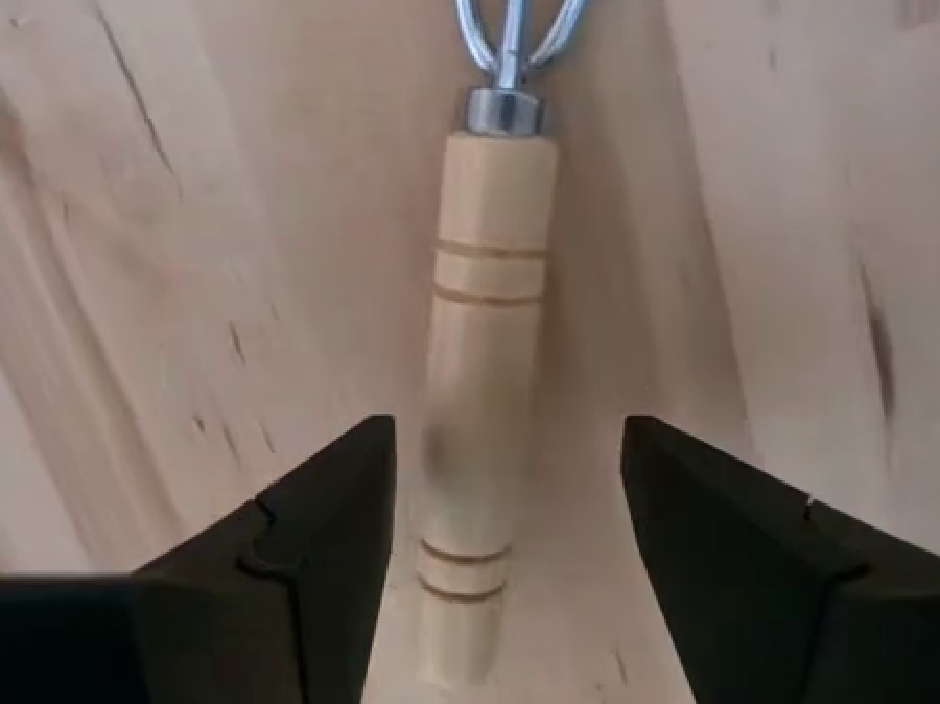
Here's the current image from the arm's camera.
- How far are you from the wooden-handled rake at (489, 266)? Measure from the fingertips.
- 0.031 metres
